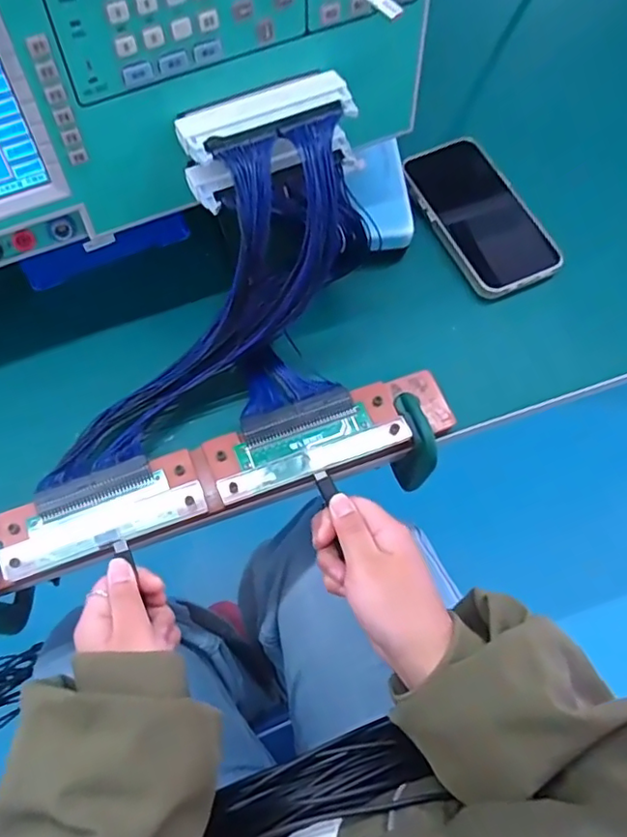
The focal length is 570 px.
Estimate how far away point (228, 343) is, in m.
0.331
